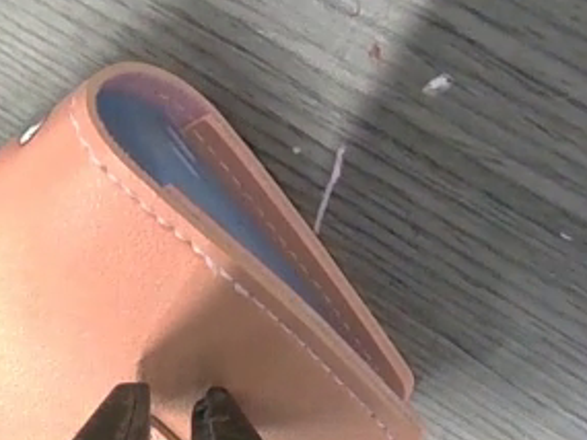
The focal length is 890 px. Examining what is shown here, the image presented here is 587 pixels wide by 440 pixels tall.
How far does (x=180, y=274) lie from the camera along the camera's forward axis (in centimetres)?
12.5

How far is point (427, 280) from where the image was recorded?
0.447ft

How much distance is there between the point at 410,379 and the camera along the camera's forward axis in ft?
0.48

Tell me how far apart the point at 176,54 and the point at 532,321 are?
0.07m

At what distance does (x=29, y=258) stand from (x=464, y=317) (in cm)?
6.6

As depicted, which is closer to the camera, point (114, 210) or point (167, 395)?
point (114, 210)

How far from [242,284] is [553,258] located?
42mm

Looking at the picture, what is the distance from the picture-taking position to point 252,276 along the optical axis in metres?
0.12

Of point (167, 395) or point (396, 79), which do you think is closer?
point (396, 79)

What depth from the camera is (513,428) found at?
0.14 m

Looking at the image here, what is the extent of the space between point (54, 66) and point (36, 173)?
1.18 inches

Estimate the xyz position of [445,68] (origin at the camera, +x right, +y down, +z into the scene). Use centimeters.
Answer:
(1.9, -1.9, 11.8)

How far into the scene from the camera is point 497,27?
0.368 ft

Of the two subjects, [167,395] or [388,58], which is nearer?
[388,58]

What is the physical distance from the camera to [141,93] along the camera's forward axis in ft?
0.41

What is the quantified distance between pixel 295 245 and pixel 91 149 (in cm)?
3.5

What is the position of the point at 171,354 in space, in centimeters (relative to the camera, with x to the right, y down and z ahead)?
(-1.9, 2.1, 13.5)

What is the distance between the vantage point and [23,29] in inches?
5.67

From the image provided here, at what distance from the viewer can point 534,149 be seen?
0.12 metres

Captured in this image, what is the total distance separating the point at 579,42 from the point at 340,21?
2.9 centimetres

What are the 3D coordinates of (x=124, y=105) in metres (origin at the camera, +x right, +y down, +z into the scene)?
(-0.023, -0.015, 0.121)
